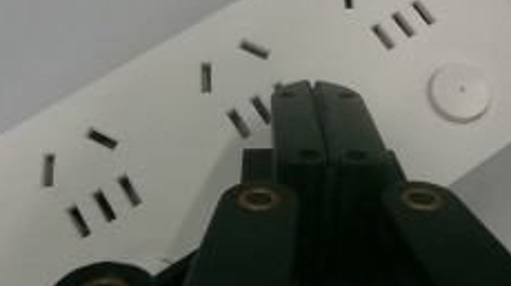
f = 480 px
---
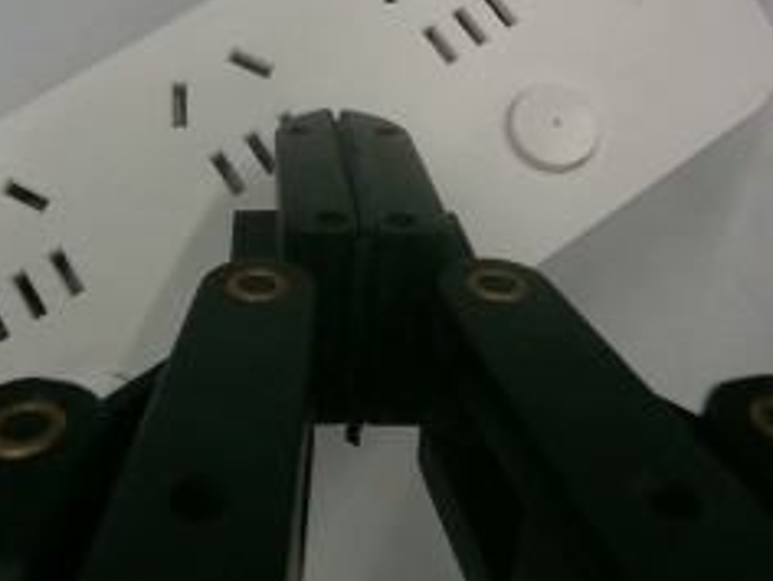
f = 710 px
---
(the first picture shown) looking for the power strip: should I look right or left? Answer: left
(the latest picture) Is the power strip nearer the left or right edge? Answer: left
